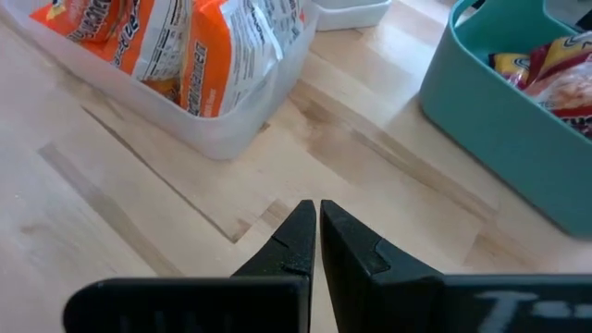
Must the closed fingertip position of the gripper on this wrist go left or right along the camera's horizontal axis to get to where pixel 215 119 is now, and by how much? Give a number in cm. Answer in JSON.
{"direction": "left", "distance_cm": 5.3}

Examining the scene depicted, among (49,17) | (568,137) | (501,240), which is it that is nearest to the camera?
(568,137)

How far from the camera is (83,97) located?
9.66 inches

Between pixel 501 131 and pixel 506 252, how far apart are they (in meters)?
0.086

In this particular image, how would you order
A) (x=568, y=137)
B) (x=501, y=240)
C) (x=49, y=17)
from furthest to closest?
(x=501, y=240) > (x=49, y=17) > (x=568, y=137)

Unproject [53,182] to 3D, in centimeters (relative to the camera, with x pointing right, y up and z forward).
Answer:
(-17.0, -1.2, 21.2)

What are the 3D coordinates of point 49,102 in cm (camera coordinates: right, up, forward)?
(-19.6, 5.1, 24.1)

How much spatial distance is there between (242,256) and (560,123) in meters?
0.203

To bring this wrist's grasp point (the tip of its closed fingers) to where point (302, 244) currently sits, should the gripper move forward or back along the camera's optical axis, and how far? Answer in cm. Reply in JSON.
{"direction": "back", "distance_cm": 3.7}

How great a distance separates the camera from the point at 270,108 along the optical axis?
0.764 feet

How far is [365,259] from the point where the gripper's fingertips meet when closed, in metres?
0.045

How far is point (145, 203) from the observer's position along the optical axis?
0.690ft

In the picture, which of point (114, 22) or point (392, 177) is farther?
point (392, 177)

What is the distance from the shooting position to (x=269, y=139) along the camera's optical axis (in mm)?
241

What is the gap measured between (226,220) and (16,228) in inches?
5.34

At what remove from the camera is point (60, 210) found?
204 millimetres

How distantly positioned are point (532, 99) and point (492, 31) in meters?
0.139

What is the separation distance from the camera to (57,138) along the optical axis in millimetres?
228

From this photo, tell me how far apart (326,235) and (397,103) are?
0.207 metres

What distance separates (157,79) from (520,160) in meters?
0.252

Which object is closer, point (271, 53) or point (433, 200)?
point (271, 53)

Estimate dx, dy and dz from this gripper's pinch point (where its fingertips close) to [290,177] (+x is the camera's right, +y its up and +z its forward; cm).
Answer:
(-1.3, 1.0, 11.8)

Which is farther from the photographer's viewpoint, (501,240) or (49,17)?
(501,240)

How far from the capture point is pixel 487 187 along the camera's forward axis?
0.236 meters

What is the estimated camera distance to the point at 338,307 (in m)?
0.082

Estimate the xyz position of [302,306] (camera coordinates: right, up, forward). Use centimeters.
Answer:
(0.1, -1.8, 3.8)

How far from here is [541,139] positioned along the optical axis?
7.18 inches
